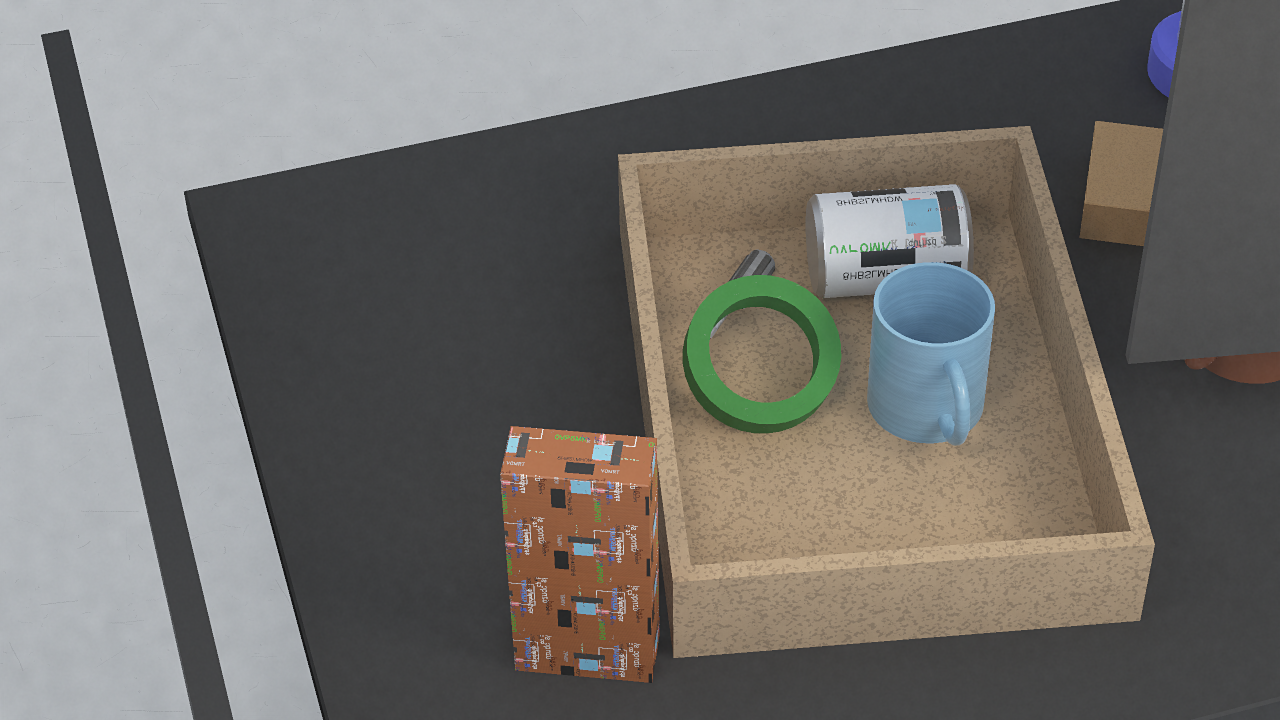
[request] Not the pixel distance, the real one: how far is the box near <582, 552> from the mug near <924, 373>? I need it in metres. Roughly is fine.
[reply] Roughly 0.3 metres
[request] Depth-wise, how much farther is the can near <884, 235> than the box near <582, 552>? I need it in metres. Roughly is fine.
[reply] Roughly 0.3 metres
[request] Who's closer to the camera, the spot at <577, 667> or the spot at <940, 163>?
[reply] The spot at <577, 667>
[request] Is it the mug near <924, 373> or the spot at <125, 687> that's closer to the camera?
[reply] The mug near <924, 373>
[request] Checking: how far is the spot at <372, 511> from my camera right now? I need it in metres. Roughly is fine.
[reply] Roughly 1.8 metres
[request] Kindly provide the distance between the can near <884, 235> and the spot at <940, 163>. I need it in metres. Roughly is fine.
[reply] Roughly 0.1 metres
